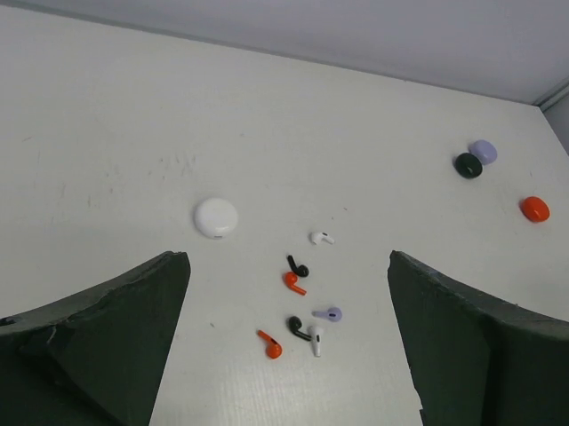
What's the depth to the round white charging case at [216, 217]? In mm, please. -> The round white charging case at [216, 217] has a depth from the camera of 403 millimetres.
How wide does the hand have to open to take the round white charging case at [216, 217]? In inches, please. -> Measured across, the round white charging case at [216, 217] comes to 1.9 inches.
